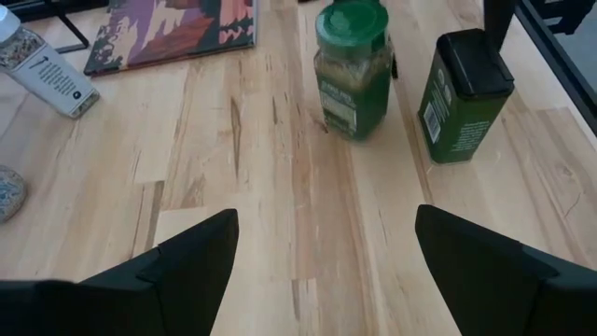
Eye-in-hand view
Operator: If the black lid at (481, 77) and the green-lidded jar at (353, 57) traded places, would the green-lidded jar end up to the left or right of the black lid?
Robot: Right.
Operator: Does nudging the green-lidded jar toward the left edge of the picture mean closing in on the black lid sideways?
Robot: No.
